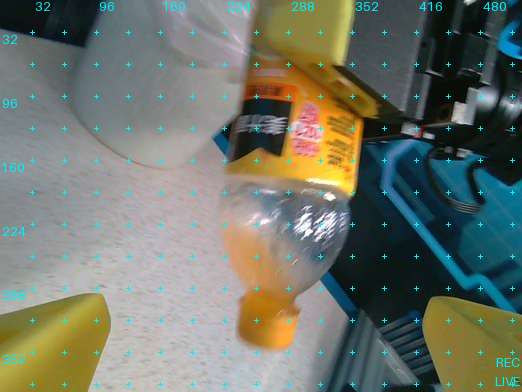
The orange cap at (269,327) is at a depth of 148 mm.
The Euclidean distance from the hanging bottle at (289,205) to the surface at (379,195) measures 538 mm.
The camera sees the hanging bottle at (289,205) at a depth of 142 mm.
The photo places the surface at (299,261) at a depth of 144 mm.
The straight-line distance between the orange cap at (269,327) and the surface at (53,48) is 587 mm.
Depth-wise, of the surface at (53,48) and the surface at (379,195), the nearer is the surface at (53,48).
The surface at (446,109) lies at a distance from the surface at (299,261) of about 99 mm.
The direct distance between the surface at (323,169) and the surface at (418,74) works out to 58 mm.
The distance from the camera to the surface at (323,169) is 142 mm.
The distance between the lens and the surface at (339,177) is 144 mm.
